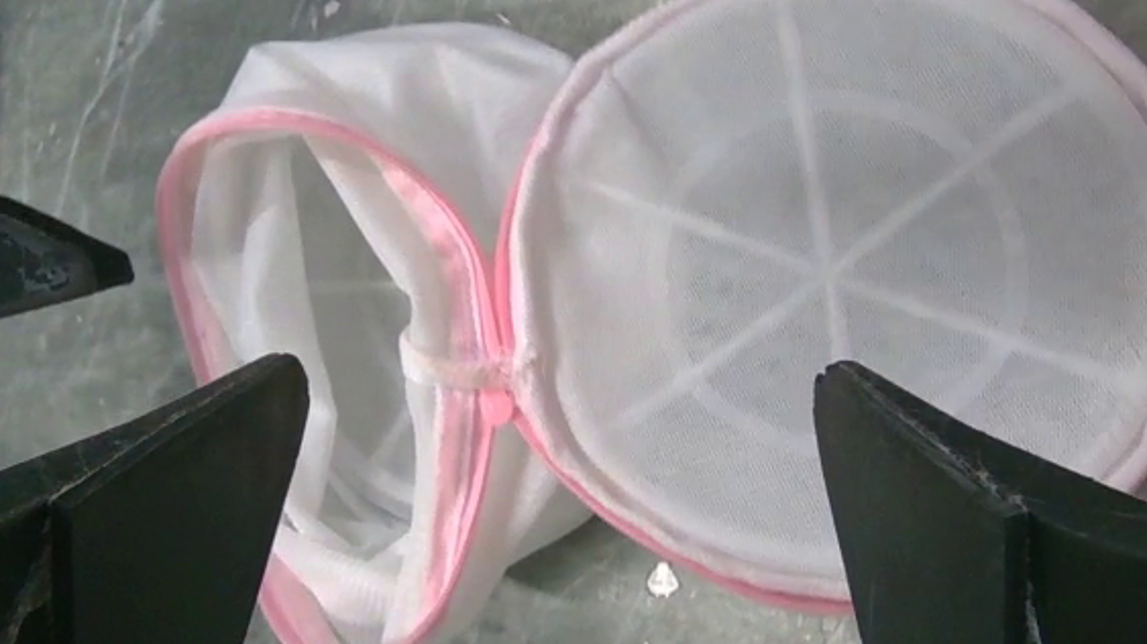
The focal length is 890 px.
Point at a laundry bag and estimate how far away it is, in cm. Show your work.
Pixel: (856, 166)
Endpoints: (650, 13), (756, 599)
Span in the image = √((756 - 650)² + (599 - 13)²) = 596 px
True span ≈ 14.0 cm
Depth = focal length · true span / span in the image = 890 · 14.0 / 596 = 20.9 cm
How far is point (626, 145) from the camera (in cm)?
22.4
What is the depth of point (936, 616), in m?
0.097
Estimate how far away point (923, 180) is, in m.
0.212
